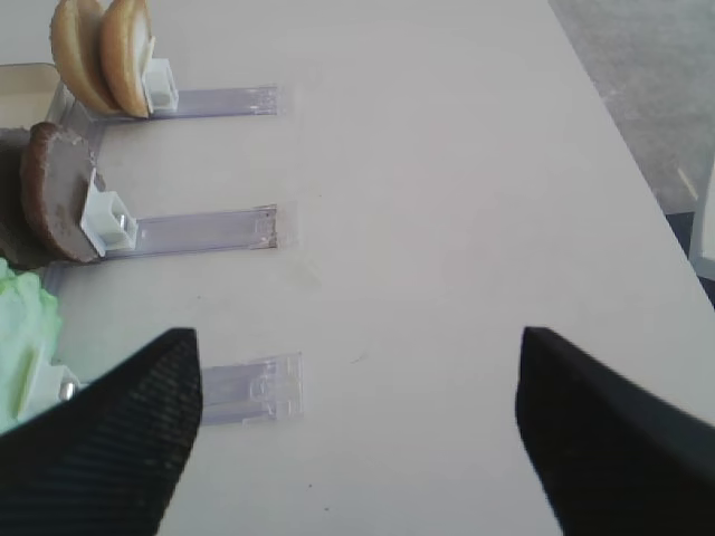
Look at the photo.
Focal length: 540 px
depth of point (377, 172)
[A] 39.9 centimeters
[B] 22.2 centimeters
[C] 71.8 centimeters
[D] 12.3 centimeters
[A]
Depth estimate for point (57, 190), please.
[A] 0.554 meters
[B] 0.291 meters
[B]
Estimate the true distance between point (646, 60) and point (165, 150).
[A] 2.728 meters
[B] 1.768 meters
[B]
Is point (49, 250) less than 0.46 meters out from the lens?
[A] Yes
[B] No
[A]
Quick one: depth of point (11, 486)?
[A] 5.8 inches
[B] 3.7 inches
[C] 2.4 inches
[C]
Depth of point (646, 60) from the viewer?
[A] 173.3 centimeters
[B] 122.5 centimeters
[A]
